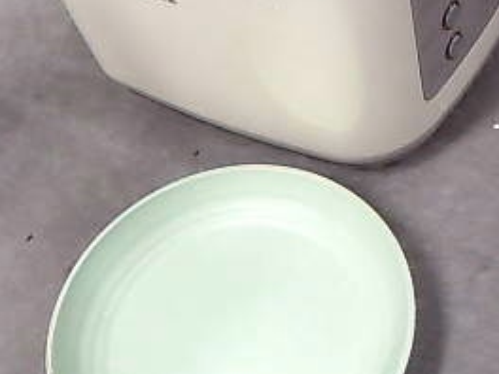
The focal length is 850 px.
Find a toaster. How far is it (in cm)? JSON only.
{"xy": [314, 4], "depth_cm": 37.2}
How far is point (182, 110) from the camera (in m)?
0.54
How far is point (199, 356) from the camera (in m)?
0.46
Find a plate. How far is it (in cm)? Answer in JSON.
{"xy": [231, 331], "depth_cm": 46.1}
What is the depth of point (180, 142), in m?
0.55
